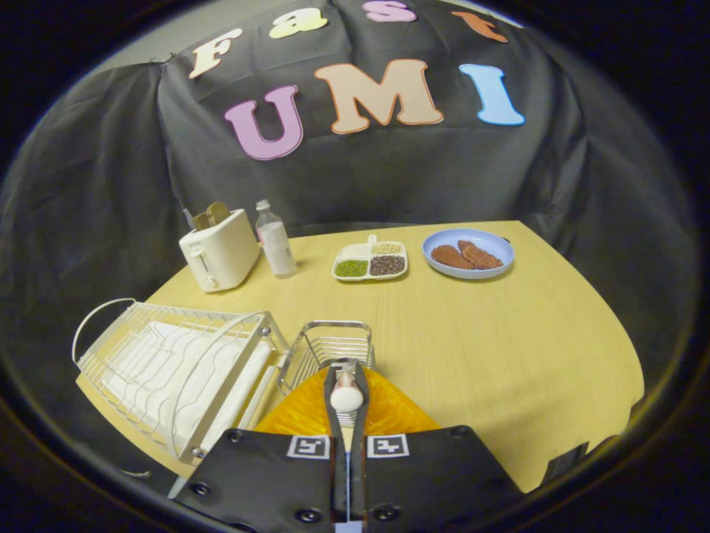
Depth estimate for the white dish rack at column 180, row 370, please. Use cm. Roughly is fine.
~29 cm

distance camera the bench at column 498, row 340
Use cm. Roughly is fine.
~29 cm

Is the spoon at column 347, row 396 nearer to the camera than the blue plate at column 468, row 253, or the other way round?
the spoon

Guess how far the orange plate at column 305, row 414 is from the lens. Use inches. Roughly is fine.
~3 in

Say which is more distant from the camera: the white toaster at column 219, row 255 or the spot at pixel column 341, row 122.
the spot at pixel column 341, row 122

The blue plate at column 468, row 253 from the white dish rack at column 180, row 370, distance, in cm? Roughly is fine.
~61 cm

